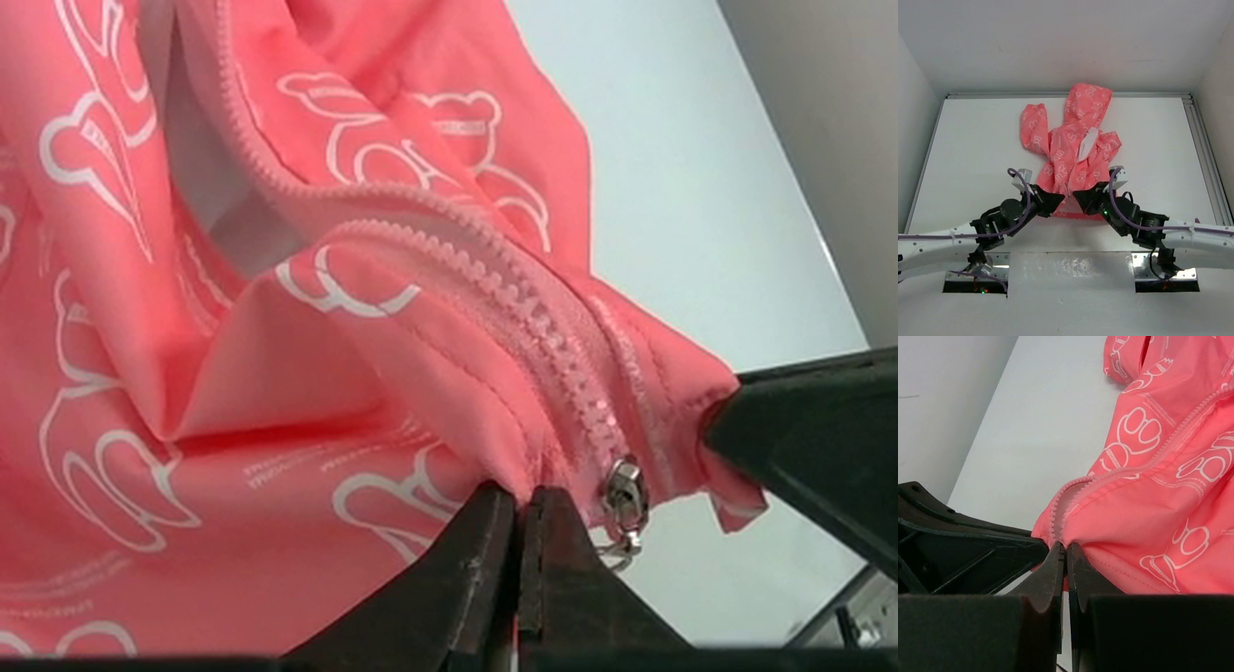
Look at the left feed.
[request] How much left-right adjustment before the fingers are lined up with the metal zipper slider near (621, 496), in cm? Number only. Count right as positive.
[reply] 1.7
